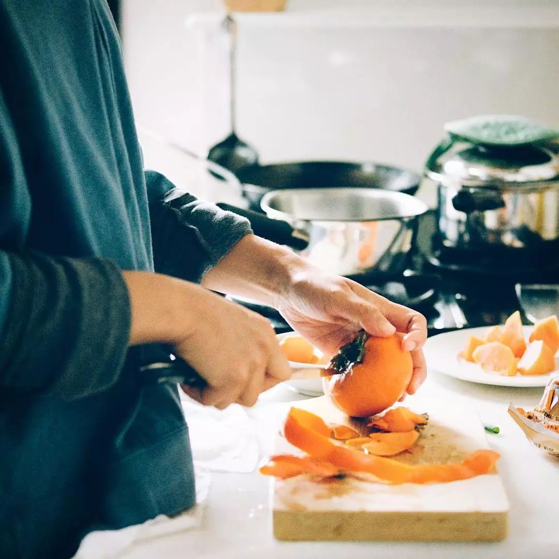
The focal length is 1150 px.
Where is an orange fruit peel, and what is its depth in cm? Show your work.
Position in the image: (377, 466)
Opposite edges: (286, 436), (489, 471)
Apparent size = √((489 - 286)² + (471 - 436)²) = 206 px
Real size ≈ 18.7 cm
Depth = focal length · real size / apparent size = 1150 · 18.7 / 206 = 104.4 cm
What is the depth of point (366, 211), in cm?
156.2
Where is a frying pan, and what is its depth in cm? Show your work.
Position in the image: (322, 177)
Opposite edges: (239, 179), (419, 176)
Apparent size = √((419 - 239)² + (179 - 176)²) = 180 px
Real size ≈ 27.6 cm
Depth = focal length · real size / apparent size = 1150 · 27.6 / 180 = 176.3 cm
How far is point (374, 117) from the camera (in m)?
1.931
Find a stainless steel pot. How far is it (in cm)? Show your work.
Position in the image: (341, 227)
Opposite edges: (219, 205), (412, 235)
Apparent size = √((412 - 219)² + (235 - 205)²) = 195 px
Real size ≈ 24.0 cm
Depth = focal length · real size / apparent size = 1150 · 24.0 / 195 = 141.5 cm
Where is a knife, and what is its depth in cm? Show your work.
Position in the image: (167, 368)
Opposite edges: (141, 356), (207, 384)
Apparent size = √((207 - 141)² + (384 - 356)²) = 72 px
Real size ≈ 5.9 cm
Depth = focal length · real size / apparent size = 1150 · 5.9 / 72 = 94.2 cm
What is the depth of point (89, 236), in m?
0.952
